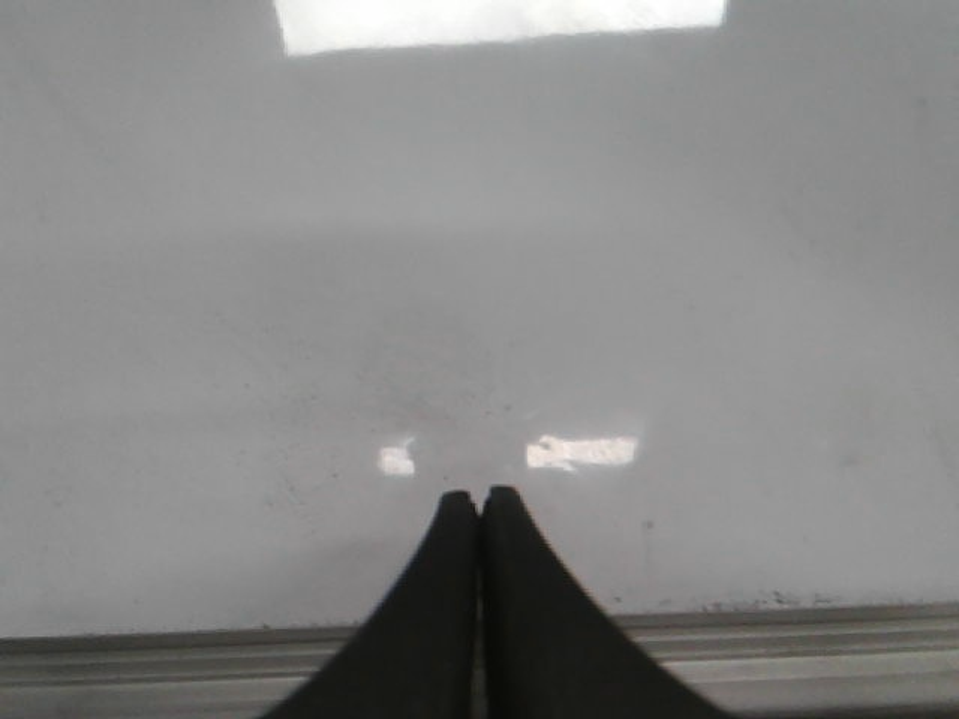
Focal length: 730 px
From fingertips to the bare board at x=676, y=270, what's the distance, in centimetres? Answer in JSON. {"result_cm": 6.7}
